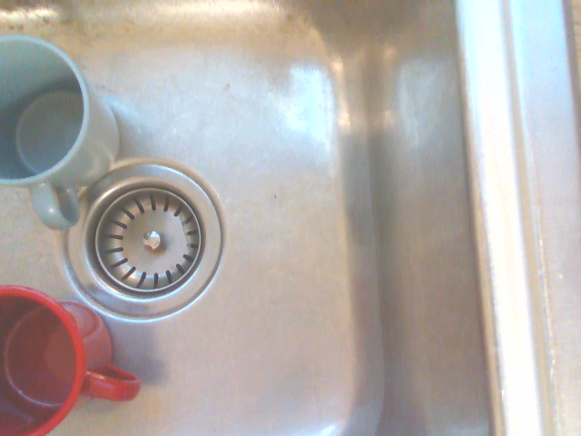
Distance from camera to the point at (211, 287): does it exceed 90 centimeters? No.
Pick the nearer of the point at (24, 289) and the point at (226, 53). The point at (24, 289).
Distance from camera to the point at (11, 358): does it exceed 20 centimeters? Yes.
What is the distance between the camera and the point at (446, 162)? About 24.0 centimeters.
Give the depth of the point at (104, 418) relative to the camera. About 39.4 centimeters.
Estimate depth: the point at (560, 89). About 20.9 centimeters.
